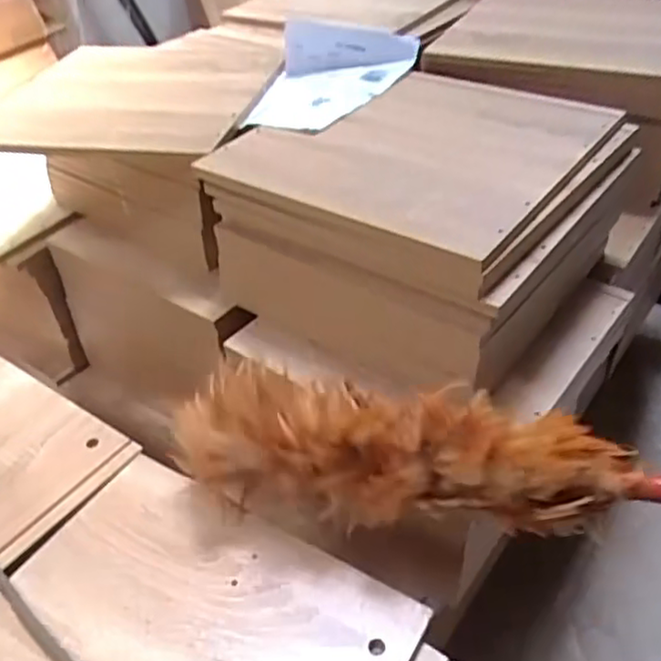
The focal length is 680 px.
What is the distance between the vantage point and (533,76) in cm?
101.0

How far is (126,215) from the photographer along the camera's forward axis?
114.1 cm

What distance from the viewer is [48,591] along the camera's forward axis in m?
0.653

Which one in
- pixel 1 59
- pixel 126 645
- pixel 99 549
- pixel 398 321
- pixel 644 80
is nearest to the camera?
pixel 126 645

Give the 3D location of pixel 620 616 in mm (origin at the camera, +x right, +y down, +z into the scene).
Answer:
(525, 518, 1234)

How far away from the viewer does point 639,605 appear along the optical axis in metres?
1.234

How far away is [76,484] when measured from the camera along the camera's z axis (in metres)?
0.759

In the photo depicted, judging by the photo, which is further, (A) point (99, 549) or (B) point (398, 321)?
(B) point (398, 321)

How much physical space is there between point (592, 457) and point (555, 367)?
0.292m

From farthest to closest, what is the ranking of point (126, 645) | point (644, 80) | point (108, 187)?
1. point (108, 187)
2. point (644, 80)
3. point (126, 645)

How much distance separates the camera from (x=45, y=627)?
0.628 meters

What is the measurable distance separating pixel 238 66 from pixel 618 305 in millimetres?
700

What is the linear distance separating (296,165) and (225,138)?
0.146 meters

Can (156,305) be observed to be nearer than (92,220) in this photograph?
Yes

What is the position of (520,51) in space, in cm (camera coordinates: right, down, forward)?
(29.3, -43.1, 105.4)

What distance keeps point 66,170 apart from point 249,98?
361mm

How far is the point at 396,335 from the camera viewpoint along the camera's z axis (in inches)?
32.09

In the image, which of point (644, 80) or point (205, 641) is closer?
point (205, 641)

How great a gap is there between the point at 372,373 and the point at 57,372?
0.769m

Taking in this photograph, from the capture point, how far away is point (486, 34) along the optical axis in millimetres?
1131

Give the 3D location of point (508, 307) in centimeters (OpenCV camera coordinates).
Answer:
(18.1, -2.4, 69.5)

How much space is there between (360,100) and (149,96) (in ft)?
1.033

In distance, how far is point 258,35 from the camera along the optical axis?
132.7cm
